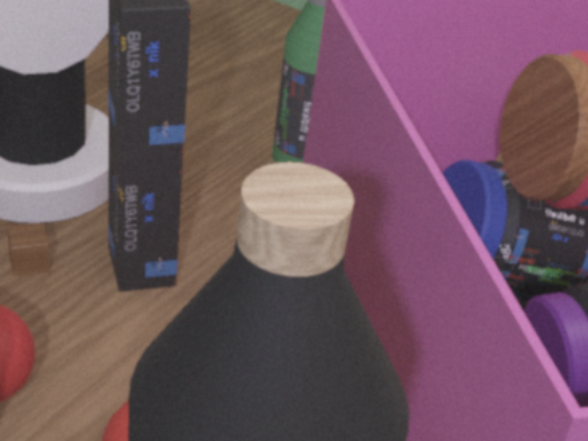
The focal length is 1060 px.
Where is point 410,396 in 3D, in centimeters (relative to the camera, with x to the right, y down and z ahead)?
(6.6, 9.9, 60.2)

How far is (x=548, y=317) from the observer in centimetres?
50.0

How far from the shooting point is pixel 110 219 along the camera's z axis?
71.7 cm

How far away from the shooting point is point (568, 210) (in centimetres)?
65.2

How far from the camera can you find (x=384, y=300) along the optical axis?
2.091ft

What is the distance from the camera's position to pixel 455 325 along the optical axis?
0.536 m

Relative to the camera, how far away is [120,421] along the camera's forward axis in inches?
21.55

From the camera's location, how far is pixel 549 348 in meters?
0.503

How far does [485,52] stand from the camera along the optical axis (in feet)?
2.527

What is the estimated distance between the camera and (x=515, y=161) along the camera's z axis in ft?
2.073
